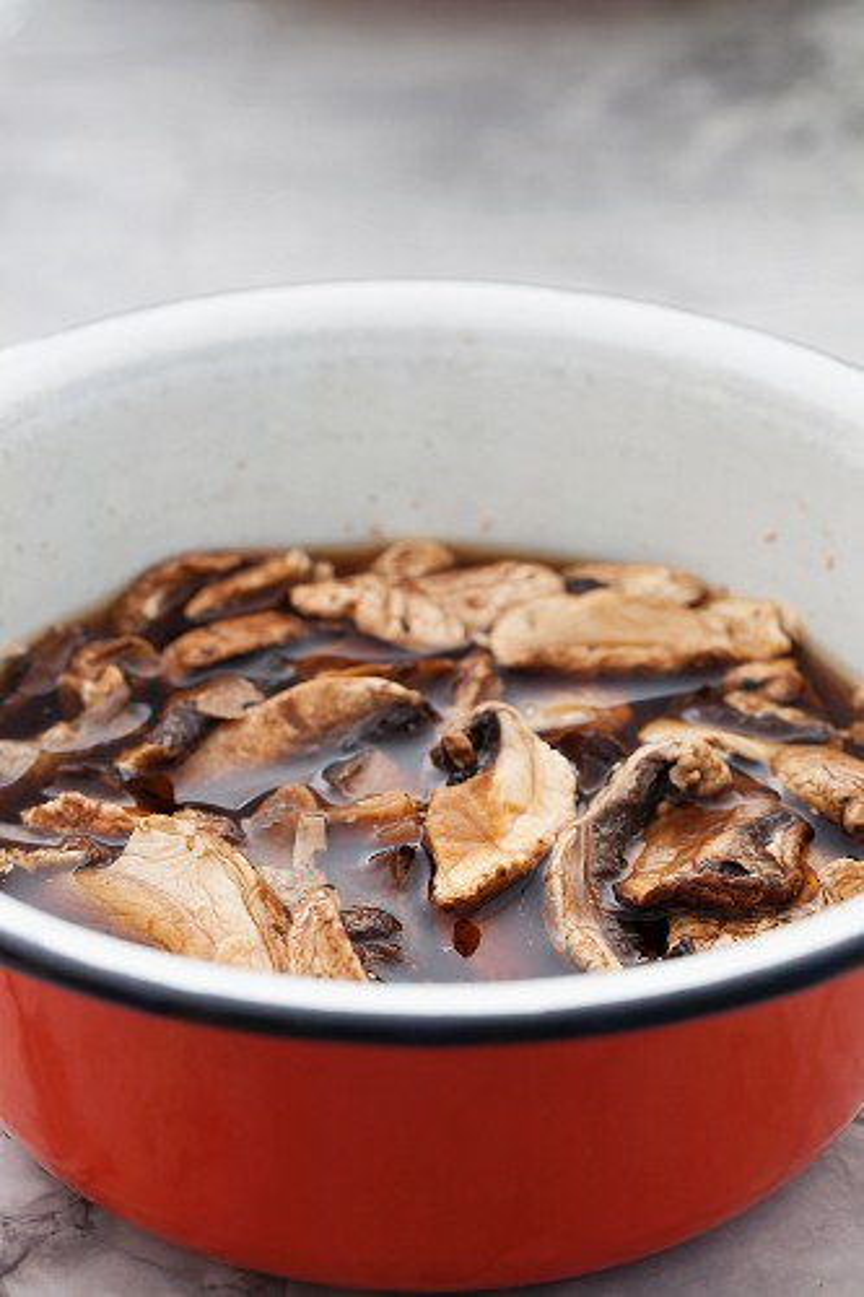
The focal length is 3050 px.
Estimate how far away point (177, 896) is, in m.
0.42
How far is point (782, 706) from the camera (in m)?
0.49
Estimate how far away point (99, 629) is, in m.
0.51
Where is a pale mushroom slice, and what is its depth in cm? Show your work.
Position in the image: (634, 634)
Endpoints: (491, 636), (784, 631)
Apparent span = √((784 − 491)² + (636 − 631)²) = 293 px
Physical span ≈ 4.8 cm
Depth = focal length × physical span ÷ apparent span = 3050 × 4.8 ÷ 293 = 50.0 cm
